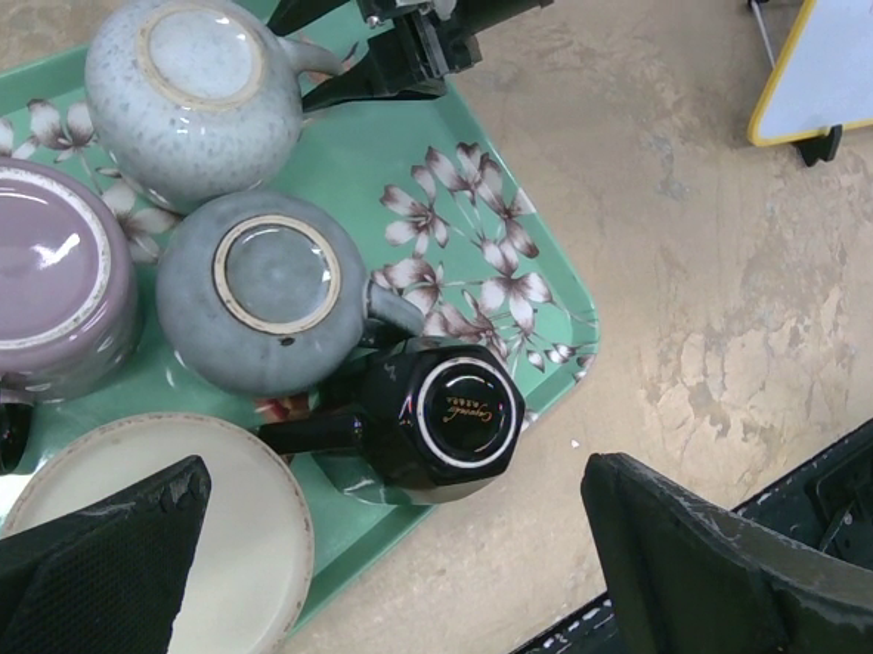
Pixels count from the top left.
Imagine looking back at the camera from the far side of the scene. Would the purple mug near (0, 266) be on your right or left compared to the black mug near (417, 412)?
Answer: Right.
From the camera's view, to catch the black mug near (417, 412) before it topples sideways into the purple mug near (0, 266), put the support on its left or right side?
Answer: Left.
